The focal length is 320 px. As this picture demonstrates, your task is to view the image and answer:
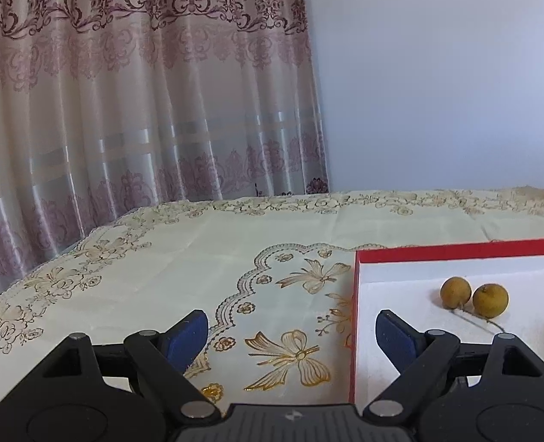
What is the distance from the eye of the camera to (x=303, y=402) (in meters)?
0.177

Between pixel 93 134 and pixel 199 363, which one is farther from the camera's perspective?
pixel 93 134

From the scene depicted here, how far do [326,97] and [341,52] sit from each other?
20.1 cm

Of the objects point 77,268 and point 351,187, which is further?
point 351,187

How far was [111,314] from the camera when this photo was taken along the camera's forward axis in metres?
0.302

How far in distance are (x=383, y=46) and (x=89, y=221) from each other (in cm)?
112.3

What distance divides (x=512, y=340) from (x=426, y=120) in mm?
1152

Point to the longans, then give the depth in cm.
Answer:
[491,301], 19.9 cm

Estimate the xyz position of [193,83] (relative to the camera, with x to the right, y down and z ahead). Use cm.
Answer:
(-23.7, -40.8, 87.2)

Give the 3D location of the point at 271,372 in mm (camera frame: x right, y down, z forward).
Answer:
(-2, 106, 209)

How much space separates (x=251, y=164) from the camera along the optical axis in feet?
3.702

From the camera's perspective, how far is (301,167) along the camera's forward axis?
1.313 metres

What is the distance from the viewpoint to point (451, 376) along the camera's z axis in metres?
0.077

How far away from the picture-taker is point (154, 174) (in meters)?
0.834

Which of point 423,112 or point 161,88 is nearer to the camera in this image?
point 161,88

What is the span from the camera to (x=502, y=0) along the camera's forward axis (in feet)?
2.157

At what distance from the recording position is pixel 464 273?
268mm

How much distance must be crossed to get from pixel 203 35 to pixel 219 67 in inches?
4.69
